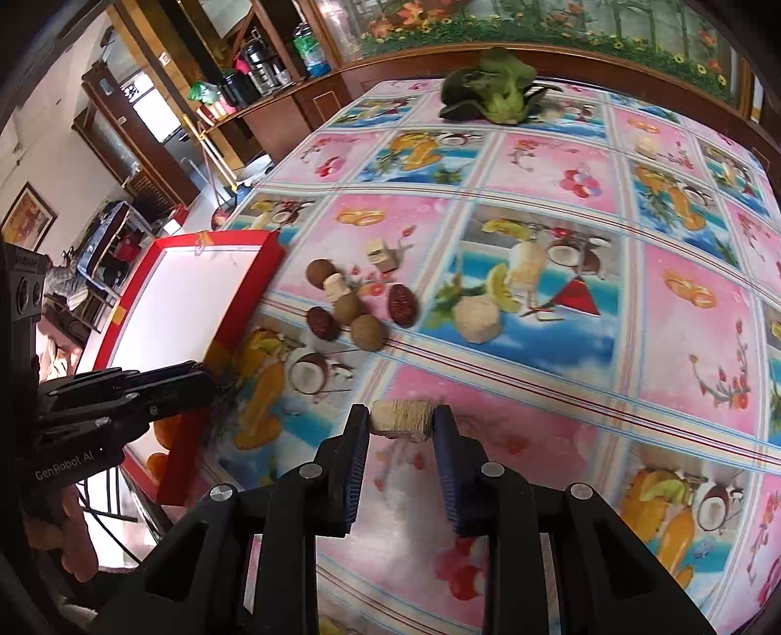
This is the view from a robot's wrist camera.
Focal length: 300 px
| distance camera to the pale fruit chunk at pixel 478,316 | 16 cm |
